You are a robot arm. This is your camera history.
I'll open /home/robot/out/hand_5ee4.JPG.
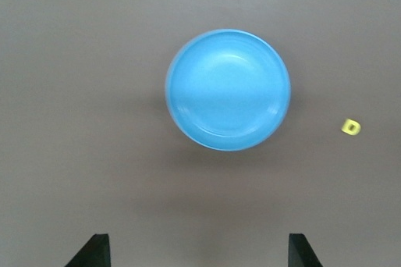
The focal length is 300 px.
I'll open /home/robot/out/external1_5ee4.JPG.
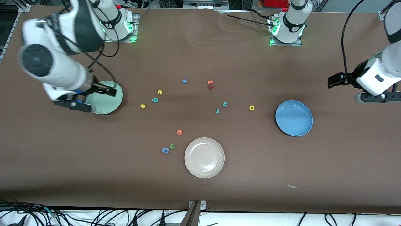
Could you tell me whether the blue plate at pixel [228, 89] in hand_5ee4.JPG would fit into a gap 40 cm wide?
yep
